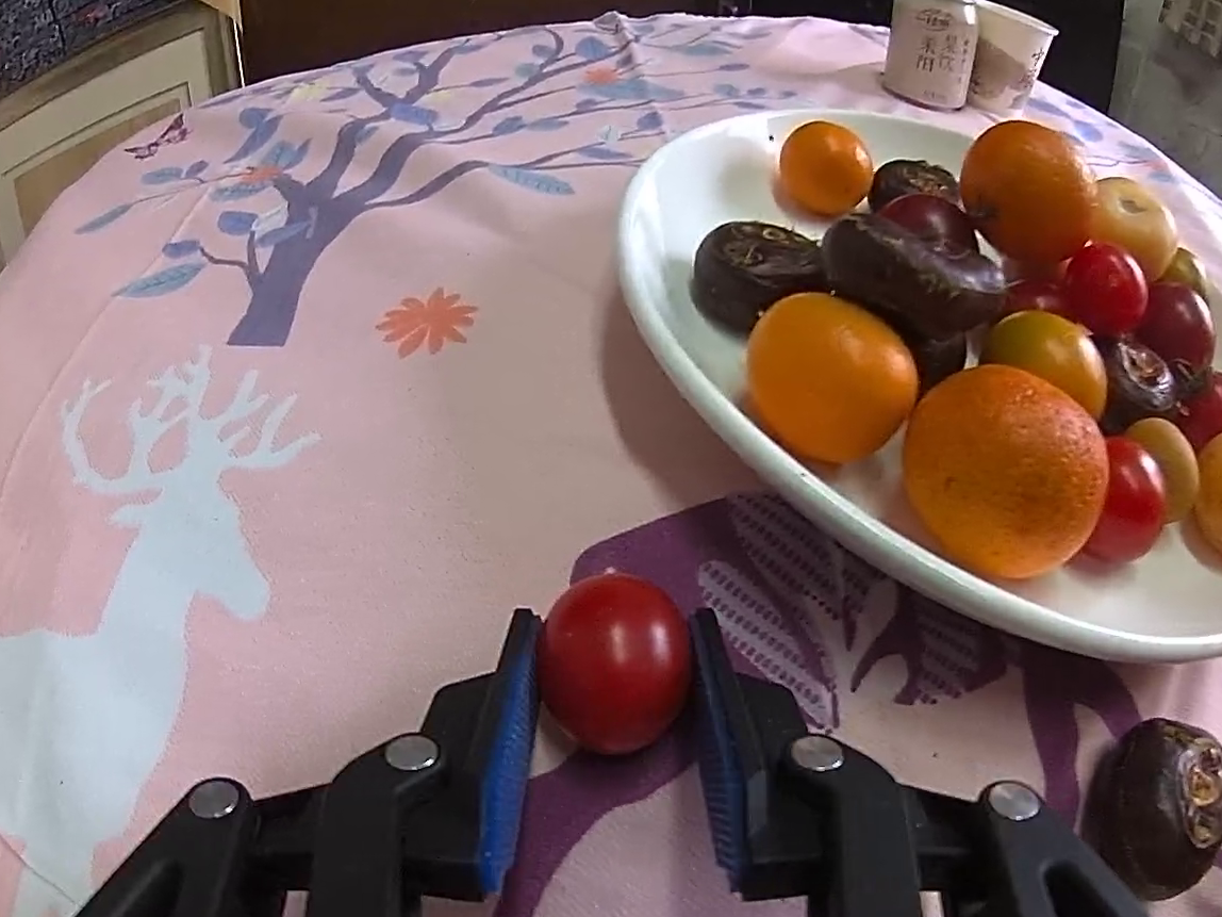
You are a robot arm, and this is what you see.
### What's the depth of the paper cup in this frame? Report lengths in m.
Close to 0.332 meters.

### The red tomato located at (611, 644) width? Report lengths in m.
Close to 0.026 meters.

### What distance separates the white plate from the camera? Report lengths in m.
It's roughly 0.210 meters from the lens.

